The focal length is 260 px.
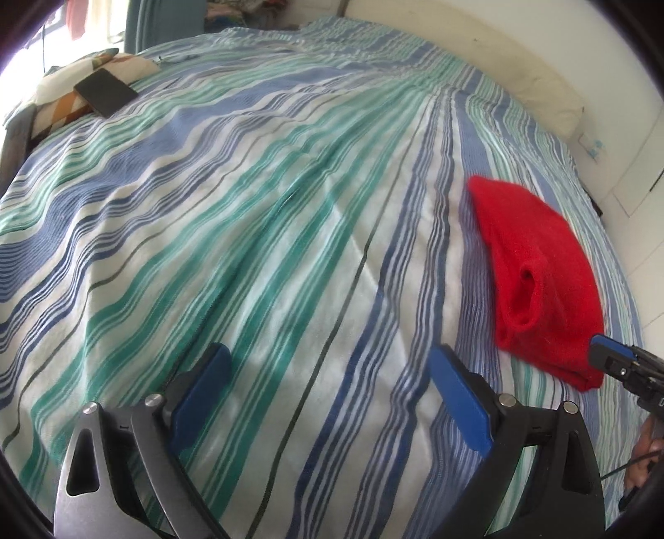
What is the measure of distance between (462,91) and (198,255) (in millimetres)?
1242

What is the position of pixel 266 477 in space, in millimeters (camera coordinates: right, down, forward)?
(-26, 88, 86)

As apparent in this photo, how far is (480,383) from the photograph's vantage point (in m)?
0.075

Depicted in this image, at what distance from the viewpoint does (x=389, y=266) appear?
160 mm

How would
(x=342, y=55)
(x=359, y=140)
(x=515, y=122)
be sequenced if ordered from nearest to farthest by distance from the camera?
(x=359, y=140), (x=342, y=55), (x=515, y=122)

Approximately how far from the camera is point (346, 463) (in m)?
0.098

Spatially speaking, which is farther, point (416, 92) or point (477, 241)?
point (416, 92)

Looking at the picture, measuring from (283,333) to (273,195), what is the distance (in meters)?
0.094

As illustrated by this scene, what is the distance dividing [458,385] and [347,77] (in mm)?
529

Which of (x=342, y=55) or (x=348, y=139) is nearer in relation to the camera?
(x=348, y=139)

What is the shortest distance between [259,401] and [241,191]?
0.435 ft

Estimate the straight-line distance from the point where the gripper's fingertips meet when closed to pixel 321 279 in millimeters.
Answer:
35

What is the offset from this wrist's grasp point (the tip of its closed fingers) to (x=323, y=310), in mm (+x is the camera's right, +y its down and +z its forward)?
(-1, -17, 4)

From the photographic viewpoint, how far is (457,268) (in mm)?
176

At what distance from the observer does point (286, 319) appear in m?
0.128

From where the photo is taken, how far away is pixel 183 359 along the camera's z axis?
0.104 m

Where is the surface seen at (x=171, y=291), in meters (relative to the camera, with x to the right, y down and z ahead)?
(-0.081, 0.008, 0.117)

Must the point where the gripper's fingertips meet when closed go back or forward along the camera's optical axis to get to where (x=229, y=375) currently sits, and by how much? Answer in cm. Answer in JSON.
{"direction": "back", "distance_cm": 2.5}

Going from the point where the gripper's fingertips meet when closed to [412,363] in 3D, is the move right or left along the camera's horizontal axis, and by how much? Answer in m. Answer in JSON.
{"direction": "right", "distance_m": 0.048}

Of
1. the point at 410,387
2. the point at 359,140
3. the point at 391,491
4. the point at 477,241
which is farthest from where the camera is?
the point at 359,140

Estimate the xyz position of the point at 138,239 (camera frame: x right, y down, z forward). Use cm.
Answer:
(-11.5, -2.3, 12.7)

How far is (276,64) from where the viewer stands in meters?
0.370

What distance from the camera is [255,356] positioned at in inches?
4.57

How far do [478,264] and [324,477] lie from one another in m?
0.187

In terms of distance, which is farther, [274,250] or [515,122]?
[515,122]

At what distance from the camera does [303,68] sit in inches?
14.96

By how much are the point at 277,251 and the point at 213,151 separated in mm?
121
